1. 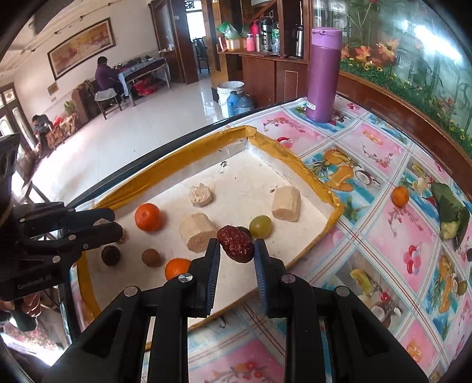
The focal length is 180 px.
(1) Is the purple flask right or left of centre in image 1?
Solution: Right.
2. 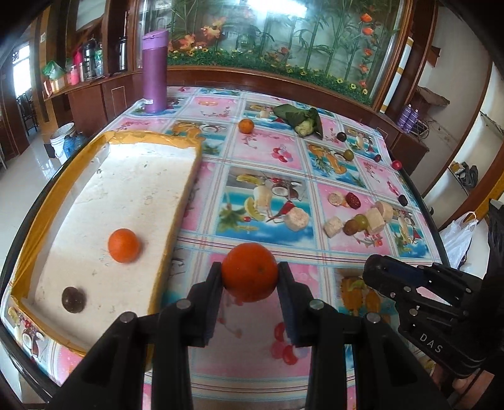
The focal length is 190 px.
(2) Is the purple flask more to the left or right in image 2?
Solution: Left.
